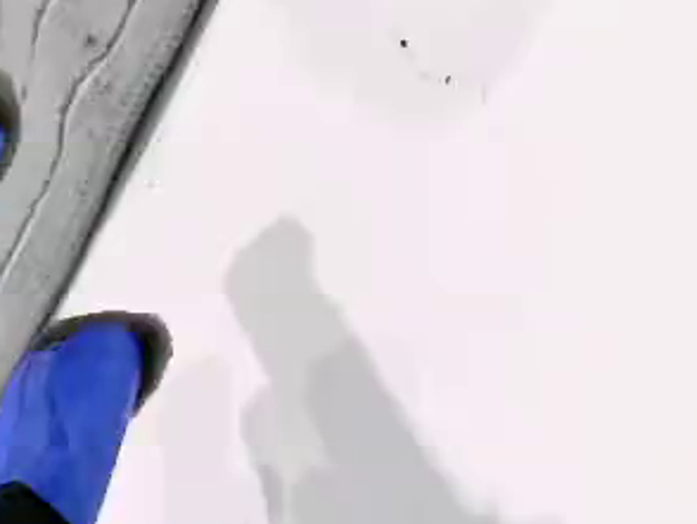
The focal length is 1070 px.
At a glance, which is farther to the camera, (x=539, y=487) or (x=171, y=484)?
(x=171, y=484)

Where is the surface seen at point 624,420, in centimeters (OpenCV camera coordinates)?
(2.9, 1.7, 12.1)

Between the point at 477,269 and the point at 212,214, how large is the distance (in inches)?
2.43

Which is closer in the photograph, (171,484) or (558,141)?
(558,141)

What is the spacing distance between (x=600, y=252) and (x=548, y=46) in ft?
0.089

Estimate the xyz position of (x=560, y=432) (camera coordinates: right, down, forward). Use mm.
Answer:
(24, 19, 127)

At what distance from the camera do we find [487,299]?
137 mm

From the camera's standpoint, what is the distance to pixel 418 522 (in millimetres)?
141

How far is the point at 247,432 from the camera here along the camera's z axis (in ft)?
0.555

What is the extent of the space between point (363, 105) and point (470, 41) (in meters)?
0.021

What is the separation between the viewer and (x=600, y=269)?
12.6 centimetres

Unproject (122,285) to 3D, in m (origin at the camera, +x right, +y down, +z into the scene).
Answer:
(-0.044, 0.005, 0.205)

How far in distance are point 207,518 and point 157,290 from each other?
1.71 inches

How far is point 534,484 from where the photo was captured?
12.9 centimetres

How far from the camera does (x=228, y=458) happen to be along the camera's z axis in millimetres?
172

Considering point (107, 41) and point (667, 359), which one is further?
point (107, 41)

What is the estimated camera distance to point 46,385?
0.385ft

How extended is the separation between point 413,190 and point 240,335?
0.042 m

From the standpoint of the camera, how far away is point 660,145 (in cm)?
12.2

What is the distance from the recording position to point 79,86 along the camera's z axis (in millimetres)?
220

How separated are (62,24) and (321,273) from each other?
0.106m
